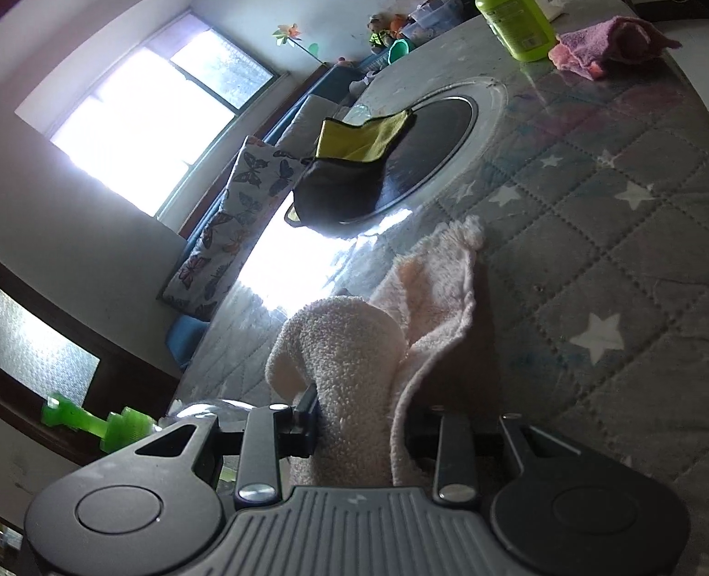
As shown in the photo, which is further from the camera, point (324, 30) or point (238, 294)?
point (324, 30)

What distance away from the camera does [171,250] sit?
1864 millimetres

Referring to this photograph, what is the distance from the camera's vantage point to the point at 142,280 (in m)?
1.74

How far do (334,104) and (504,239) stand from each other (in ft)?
7.80

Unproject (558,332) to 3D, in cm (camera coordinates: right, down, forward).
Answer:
(9.7, 2.0, 14.0)

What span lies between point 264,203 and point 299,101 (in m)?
1.05

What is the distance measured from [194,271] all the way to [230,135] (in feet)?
4.88

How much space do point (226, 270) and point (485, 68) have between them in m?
1.68

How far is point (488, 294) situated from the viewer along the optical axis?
7.21 inches

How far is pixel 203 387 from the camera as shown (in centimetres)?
44.1

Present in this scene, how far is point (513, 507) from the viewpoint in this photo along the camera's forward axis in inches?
1.84

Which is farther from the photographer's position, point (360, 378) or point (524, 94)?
point (524, 94)

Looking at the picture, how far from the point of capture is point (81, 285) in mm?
1509

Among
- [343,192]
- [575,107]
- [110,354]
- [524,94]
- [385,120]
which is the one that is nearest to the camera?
[575,107]

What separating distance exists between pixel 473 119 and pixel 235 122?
2861mm

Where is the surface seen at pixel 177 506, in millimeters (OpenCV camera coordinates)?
(-33, 39, 46)

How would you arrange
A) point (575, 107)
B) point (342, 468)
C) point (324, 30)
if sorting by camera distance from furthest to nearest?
point (324, 30), point (575, 107), point (342, 468)

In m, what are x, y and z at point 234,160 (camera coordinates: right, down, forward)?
(-0.883, -0.955, 2.283)

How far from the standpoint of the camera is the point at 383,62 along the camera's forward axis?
7.115 feet

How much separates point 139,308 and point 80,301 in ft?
1.28

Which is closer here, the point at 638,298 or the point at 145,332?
the point at 638,298

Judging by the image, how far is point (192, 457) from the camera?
6.2cm

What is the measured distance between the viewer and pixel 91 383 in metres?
1.63
